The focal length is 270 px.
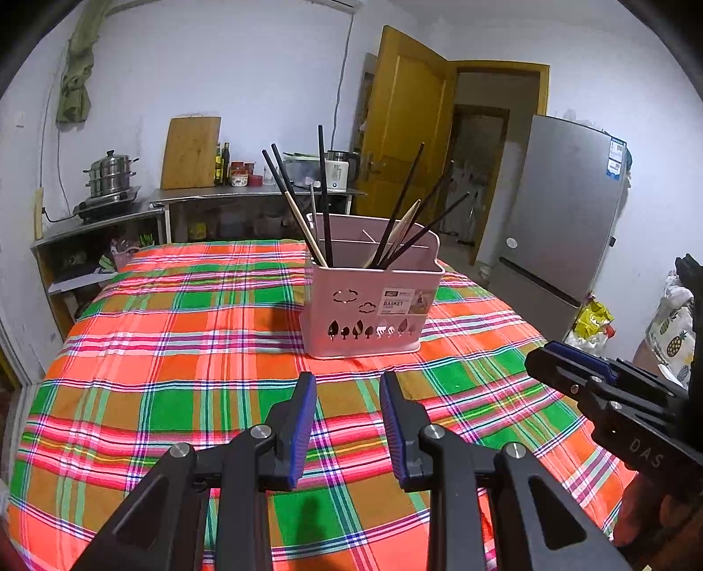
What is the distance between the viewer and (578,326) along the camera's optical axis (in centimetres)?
103.9

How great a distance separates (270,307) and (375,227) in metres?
0.177

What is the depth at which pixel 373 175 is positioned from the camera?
5.591 feet

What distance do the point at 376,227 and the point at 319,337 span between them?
158 mm

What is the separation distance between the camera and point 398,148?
172.2 cm

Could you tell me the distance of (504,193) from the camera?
2.638 m

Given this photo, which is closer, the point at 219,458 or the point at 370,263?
the point at 219,458

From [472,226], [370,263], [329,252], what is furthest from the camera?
[472,226]

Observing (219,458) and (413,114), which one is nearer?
(219,458)

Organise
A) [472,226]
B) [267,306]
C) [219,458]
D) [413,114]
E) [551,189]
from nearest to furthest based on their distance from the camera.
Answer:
[219,458] → [267,306] → [551,189] → [413,114] → [472,226]

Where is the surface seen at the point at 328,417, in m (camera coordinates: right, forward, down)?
(-0.021, 0.229, 0.119)

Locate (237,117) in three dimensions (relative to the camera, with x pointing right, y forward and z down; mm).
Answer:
(-692, 1356, -1056)

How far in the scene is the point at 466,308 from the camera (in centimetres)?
45.3

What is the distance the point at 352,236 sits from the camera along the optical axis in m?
0.343

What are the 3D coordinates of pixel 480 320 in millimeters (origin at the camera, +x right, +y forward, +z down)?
(219, 424, 56)

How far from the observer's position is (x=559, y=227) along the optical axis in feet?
3.076

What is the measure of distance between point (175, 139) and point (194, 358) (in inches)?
61.69

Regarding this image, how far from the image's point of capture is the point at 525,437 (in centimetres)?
21.6

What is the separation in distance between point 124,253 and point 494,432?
4.638 ft

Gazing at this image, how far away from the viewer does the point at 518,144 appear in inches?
91.47

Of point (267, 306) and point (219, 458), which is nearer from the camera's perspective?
point (219, 458)

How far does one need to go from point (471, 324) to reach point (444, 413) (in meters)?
0.201

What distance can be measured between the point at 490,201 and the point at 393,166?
171.7 cm
